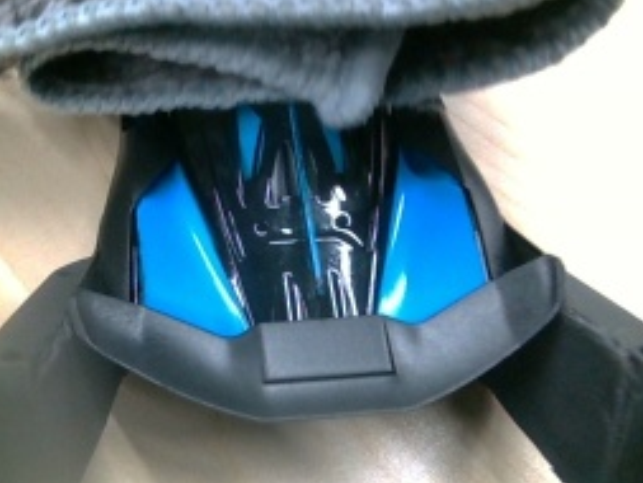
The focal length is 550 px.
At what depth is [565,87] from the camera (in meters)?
0.15

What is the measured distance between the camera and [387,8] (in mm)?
73

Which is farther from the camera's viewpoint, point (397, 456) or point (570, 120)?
point (570, 120)

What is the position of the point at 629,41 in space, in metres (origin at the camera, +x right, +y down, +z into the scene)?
(0.082, -0.054, 0.162)

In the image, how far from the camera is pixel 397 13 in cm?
7.3

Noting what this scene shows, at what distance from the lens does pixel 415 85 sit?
3.31 inches

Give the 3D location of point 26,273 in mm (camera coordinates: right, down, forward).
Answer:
(-61, 7, 108)

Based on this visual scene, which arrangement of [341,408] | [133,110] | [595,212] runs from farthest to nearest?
[595,212], [133,110], [341,408]

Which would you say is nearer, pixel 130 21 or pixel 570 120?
pixel 130 21

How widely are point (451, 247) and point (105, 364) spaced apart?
0.05m

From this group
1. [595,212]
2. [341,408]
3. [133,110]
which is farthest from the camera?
[595,212]

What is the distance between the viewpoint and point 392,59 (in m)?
0.08

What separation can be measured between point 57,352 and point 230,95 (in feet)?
0.15

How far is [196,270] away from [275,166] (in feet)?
0.06

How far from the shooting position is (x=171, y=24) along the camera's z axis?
8.0cm

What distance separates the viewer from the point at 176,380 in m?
0.06

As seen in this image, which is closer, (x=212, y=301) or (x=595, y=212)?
(x=212, y=301)

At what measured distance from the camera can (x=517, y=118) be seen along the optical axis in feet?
0.47

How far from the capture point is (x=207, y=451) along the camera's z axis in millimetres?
94

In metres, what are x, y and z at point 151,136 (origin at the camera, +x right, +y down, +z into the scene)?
(-0.026, -0.016, 0.081)

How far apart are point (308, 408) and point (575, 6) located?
0.06 meters

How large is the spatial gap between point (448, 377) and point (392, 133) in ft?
0.12
